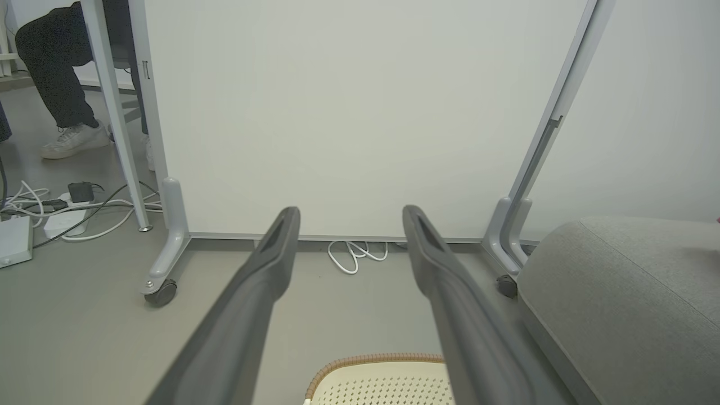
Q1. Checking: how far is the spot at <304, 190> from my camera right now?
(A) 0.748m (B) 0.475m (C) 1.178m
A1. (A)

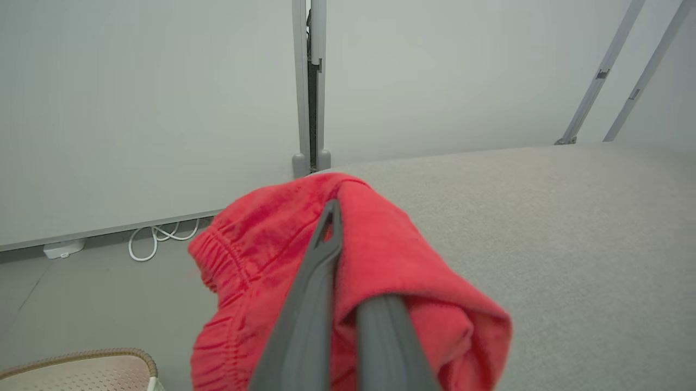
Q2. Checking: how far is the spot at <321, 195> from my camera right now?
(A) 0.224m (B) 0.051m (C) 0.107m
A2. (C)

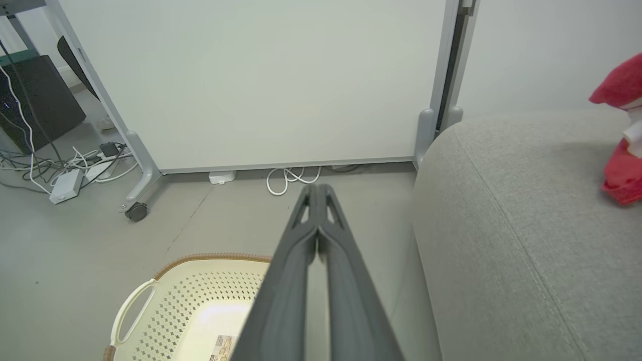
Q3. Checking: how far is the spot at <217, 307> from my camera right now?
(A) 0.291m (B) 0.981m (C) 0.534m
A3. (C)

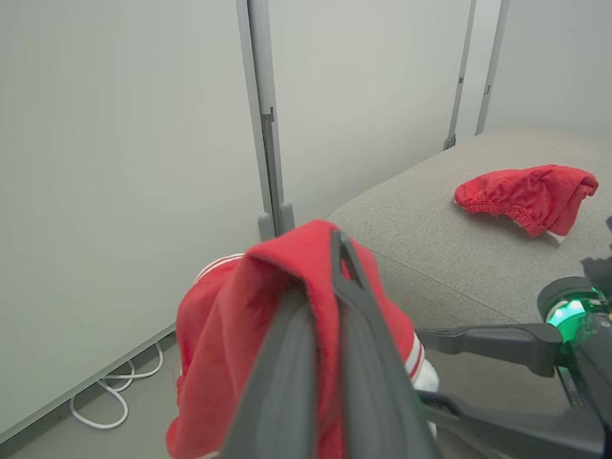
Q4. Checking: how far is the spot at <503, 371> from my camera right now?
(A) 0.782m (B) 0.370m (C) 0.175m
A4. (B)

